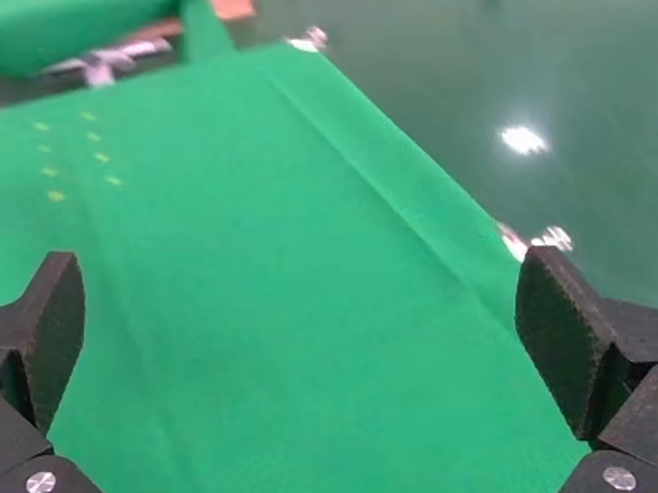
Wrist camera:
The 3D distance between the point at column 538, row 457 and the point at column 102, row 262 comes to 47.2 cm.
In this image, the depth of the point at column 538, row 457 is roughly 55.2 cm.
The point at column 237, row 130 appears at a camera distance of 91.3 cm.
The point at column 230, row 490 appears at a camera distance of 54.5 cm.
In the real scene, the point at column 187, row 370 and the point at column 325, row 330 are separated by 13.3 cm, point to point.
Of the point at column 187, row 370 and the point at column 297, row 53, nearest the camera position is the point at column 187, row 370.
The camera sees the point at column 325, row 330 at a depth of 65.4 cm.
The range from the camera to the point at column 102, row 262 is 74.0 cm.
